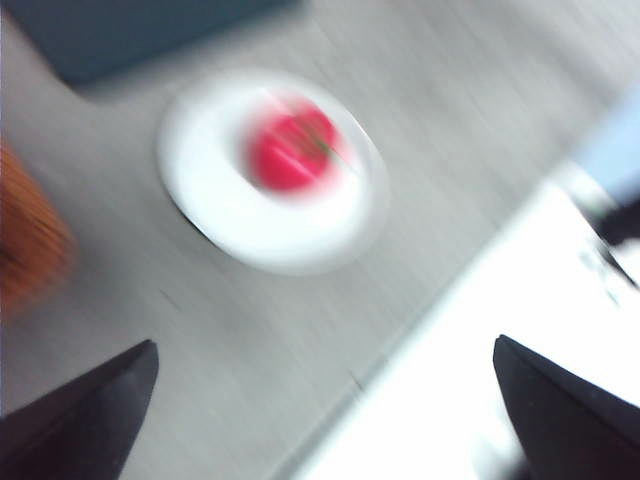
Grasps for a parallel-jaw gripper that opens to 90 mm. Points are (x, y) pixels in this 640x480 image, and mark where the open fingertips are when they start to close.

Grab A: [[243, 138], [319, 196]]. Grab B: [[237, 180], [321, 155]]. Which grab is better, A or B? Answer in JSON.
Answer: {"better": "A", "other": "finger_hits_object"}

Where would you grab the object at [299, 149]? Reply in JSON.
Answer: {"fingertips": [[246, 131], [338, 178]]}

